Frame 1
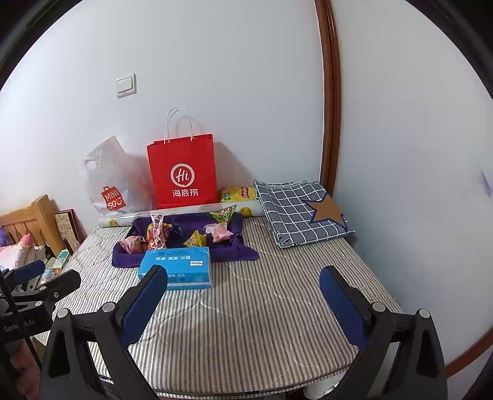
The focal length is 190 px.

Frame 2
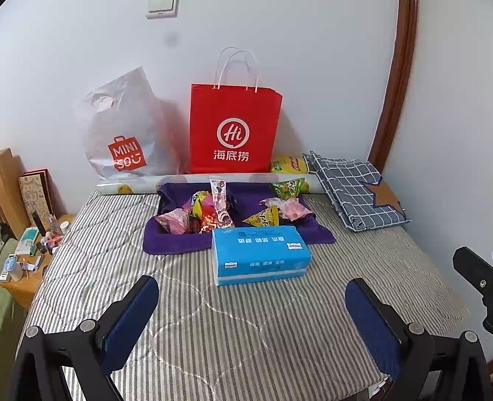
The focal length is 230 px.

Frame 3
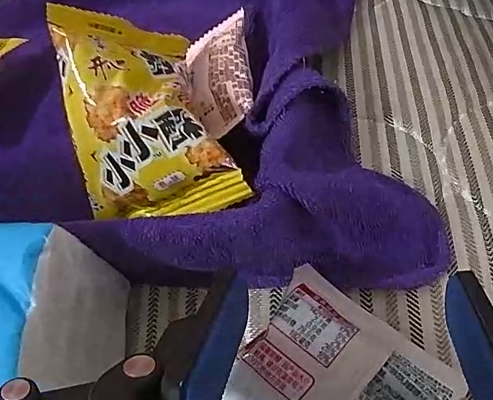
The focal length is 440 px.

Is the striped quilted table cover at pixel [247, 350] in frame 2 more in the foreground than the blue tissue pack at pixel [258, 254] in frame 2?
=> yes
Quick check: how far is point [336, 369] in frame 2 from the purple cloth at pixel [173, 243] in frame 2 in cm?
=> 34
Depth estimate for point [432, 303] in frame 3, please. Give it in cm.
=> 14
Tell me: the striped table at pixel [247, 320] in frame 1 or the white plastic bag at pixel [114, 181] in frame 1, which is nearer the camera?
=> striped table
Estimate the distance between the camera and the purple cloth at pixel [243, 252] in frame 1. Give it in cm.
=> 46
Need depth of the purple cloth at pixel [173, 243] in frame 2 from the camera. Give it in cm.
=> 39
